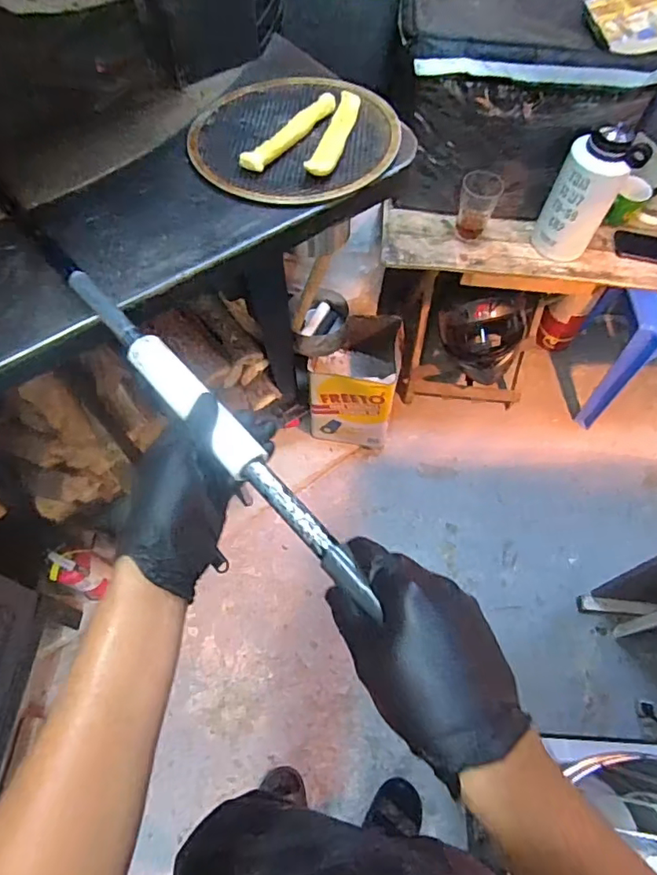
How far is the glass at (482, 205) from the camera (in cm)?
120.0
